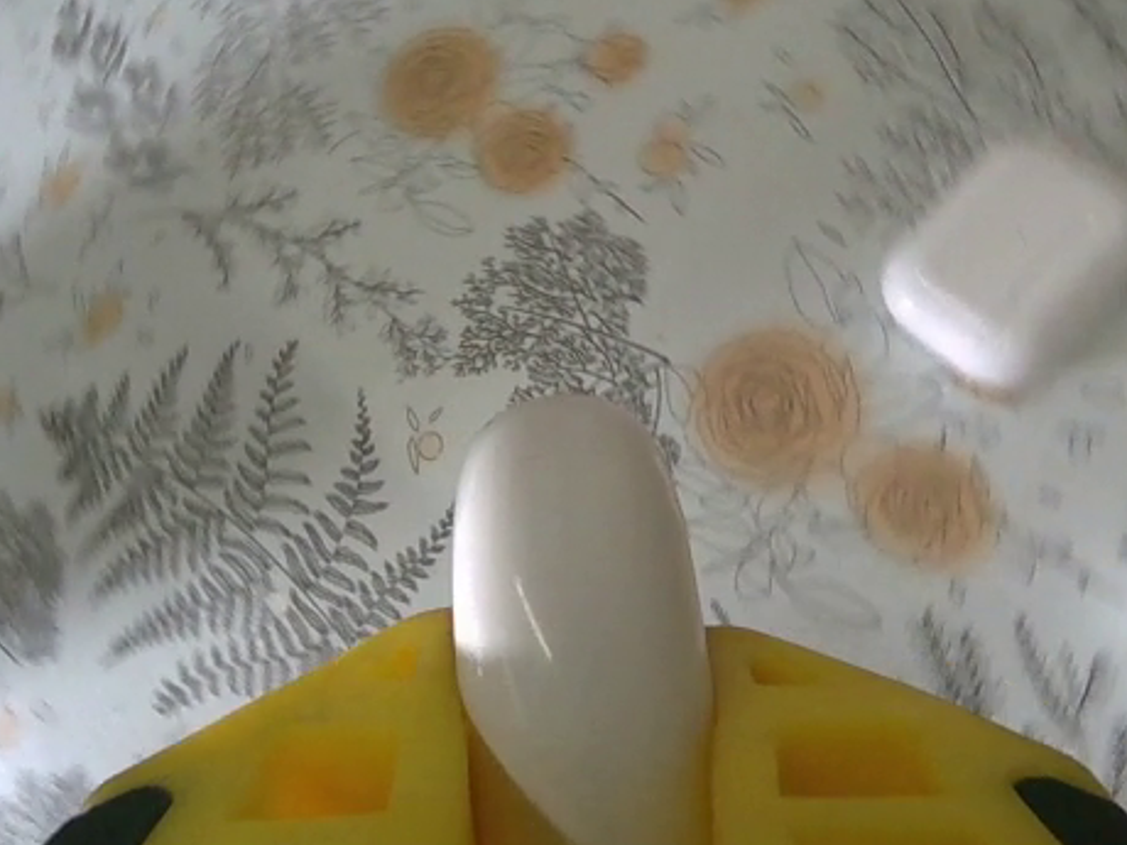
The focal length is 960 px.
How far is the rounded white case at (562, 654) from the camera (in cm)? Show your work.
Physical size ~ 2.0 cm
Opposite edges: (457, 666), (706, 639)
Apparent size = sqrt((706 - 457)**2 + (666 - 639)**2) = 250 px
Distance = focal length * physical size / apparent size = 960 * 2.0 / 250 = 7.7 cm
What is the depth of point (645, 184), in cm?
26.9
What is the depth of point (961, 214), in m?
0.22
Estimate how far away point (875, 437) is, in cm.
22.9
